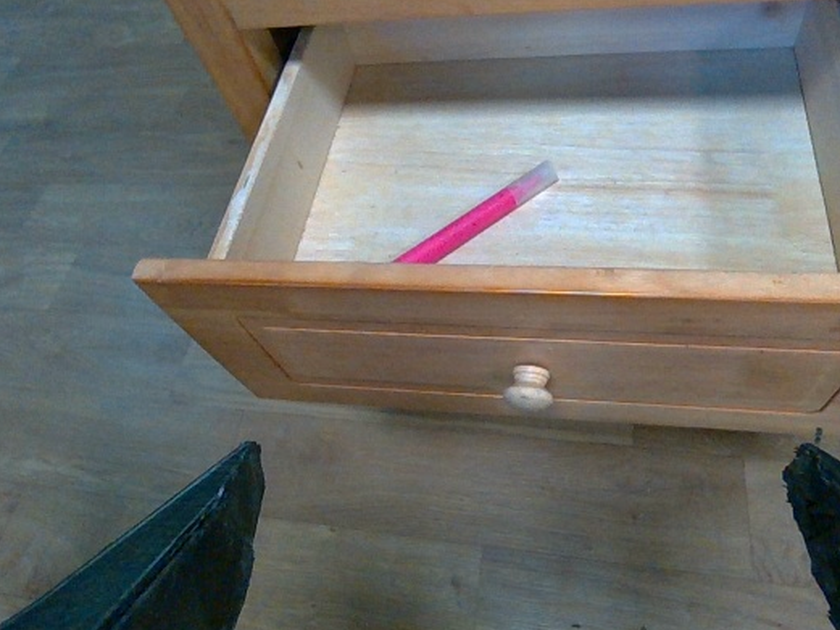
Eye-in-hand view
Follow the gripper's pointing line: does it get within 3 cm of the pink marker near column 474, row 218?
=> Nope.
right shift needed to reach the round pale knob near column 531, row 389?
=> Yep.
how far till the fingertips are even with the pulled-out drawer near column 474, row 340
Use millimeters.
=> Still 179 mm.
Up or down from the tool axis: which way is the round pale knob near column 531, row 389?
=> It's down in the gripper's frame.
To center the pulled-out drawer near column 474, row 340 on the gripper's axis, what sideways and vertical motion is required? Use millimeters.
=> You'd move 1 mm left and 93 mm down.
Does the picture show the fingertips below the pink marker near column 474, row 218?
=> Yep.
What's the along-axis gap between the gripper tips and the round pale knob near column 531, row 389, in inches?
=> 6.8 in forward.
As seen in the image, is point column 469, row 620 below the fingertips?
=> Yep.
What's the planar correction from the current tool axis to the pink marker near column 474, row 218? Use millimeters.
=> The gripper should go 1 mm right and 81 mm down.
